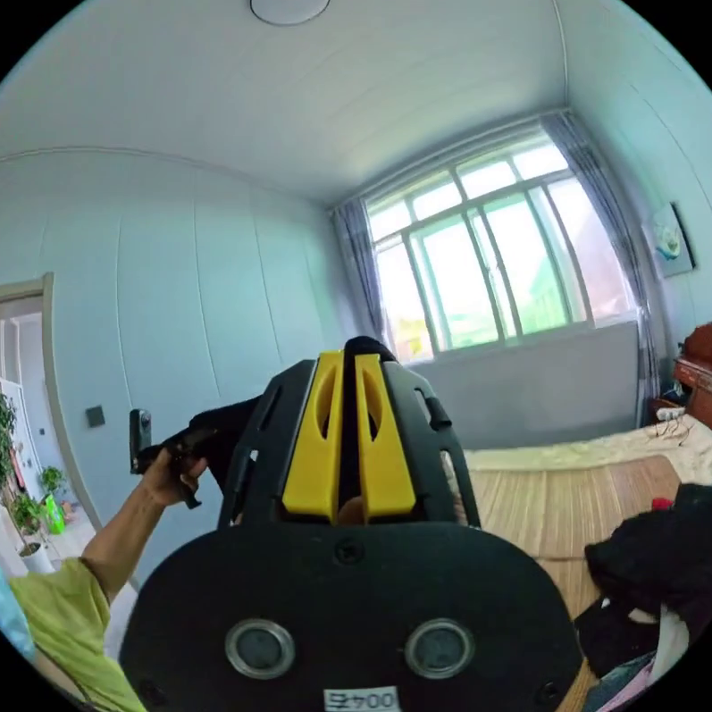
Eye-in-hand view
point (481, 288) observed depth	2.4 m
d(point (490, 366), point (475, 307))	0.6 m
point (475, 307) depth value	2.5 m
point (226, 389)-point (228, 190) closer to camera	point (226, 389)
